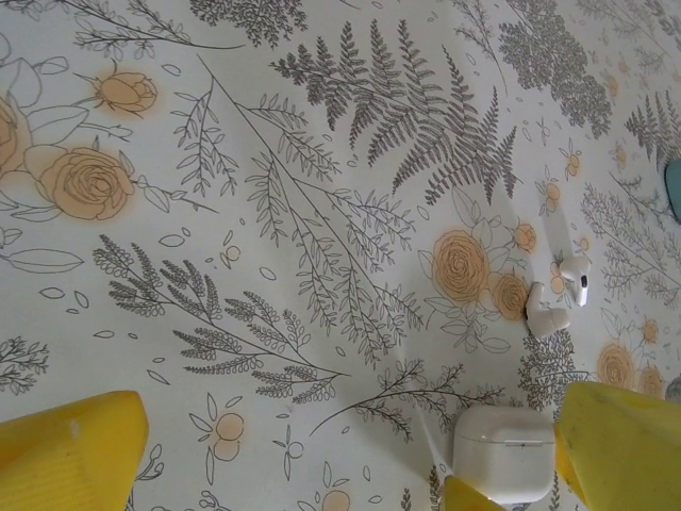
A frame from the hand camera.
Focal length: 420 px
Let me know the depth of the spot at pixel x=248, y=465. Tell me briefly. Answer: 161mm.
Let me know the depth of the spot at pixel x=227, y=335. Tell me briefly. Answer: 164mm.
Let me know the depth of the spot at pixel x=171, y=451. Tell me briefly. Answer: 149mm.
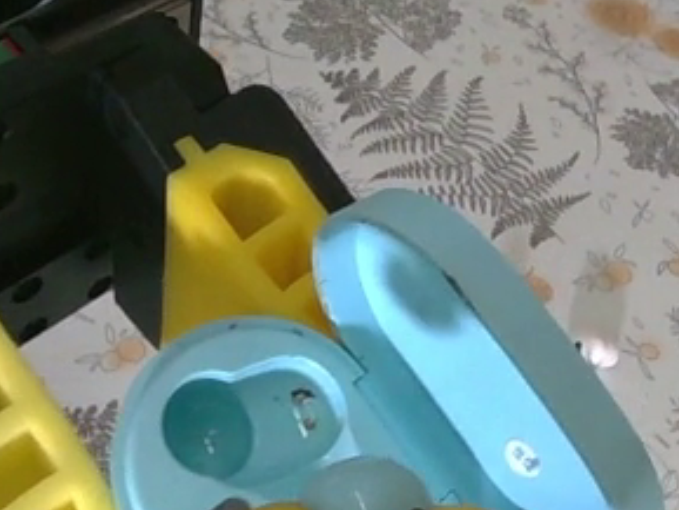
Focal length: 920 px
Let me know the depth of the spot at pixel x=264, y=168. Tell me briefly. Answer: 149mm.
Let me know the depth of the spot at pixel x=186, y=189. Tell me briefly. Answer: 142mm.
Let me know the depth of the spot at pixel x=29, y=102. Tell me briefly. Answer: 139mm.
